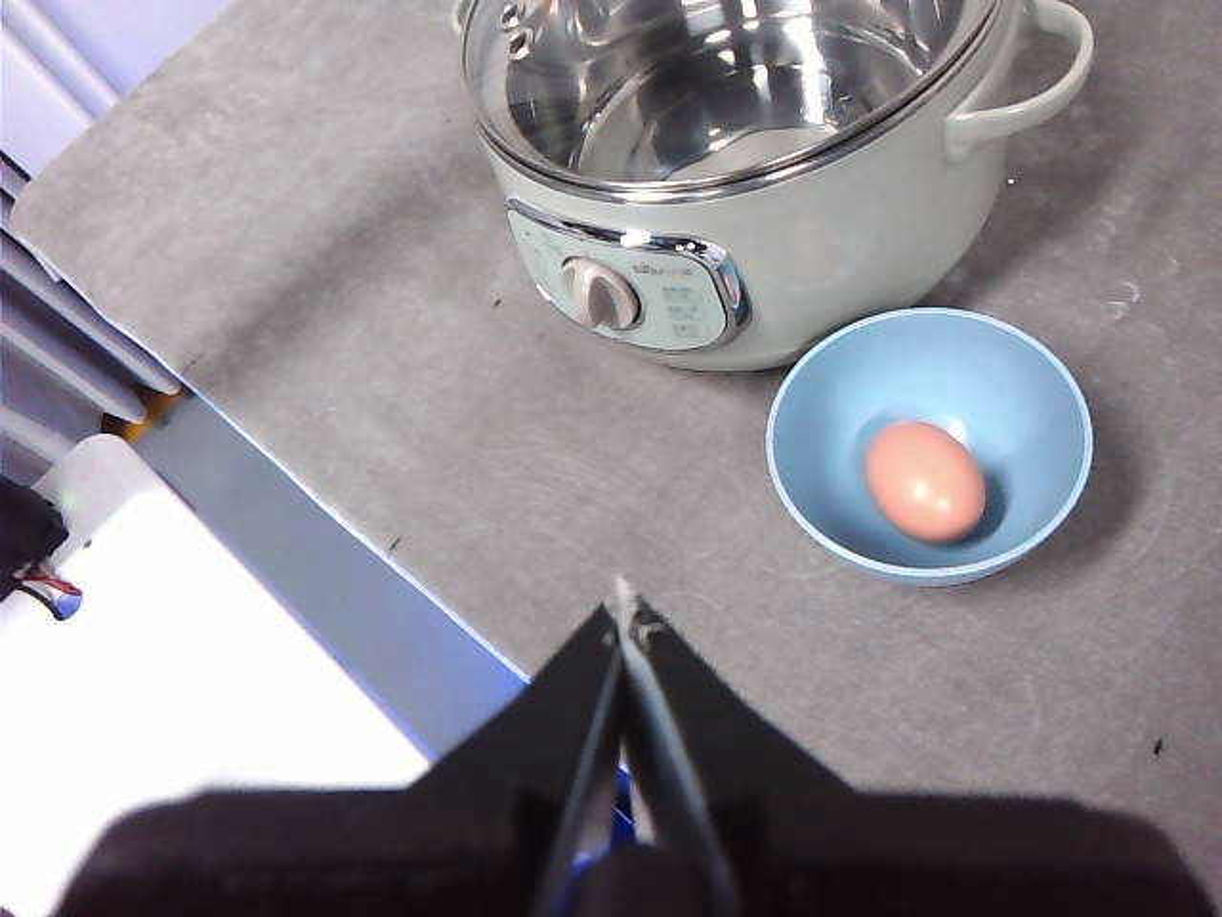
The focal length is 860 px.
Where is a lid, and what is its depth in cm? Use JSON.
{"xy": [604, 94], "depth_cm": 45.0}
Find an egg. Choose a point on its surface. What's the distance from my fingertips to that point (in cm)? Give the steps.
Where the fingertips would meet: at (625, 622), depth ~ 13.4 cm
Egg: at (927, 482), depth ~ 34.7 cm
Forward = object depth - fingertip depth = 34.7 - 13.4 = 21.3 cm
Right of the fingertips ~ 12.1 cm
Down from the fingertips ~ -1.5 cm
Total distance = sqrt(forward**2 + right**2 + down**2) = sqrt(21.3**2 + 12.1**2 + (-1.5)**2) = 24.5 cm
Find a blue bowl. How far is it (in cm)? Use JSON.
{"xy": [957, 371], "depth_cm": 37.1}
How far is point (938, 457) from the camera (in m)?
0.349
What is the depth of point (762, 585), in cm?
38.2
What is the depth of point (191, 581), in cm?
48.0
